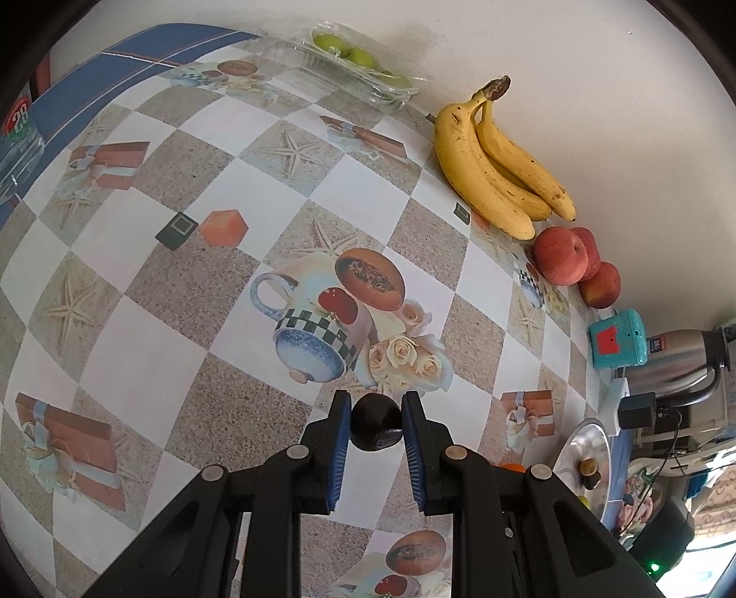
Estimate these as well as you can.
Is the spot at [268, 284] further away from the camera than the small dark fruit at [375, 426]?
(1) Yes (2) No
1
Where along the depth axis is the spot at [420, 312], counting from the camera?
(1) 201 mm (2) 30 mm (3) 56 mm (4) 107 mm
1
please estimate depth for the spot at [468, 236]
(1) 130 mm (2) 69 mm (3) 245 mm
3
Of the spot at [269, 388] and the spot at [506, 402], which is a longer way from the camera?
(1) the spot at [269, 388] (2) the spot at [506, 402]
2
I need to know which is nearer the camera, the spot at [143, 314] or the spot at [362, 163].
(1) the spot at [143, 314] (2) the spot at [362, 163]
1
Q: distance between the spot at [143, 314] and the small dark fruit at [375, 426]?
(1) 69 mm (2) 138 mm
2
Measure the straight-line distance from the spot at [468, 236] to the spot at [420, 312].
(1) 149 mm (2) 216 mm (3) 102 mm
3
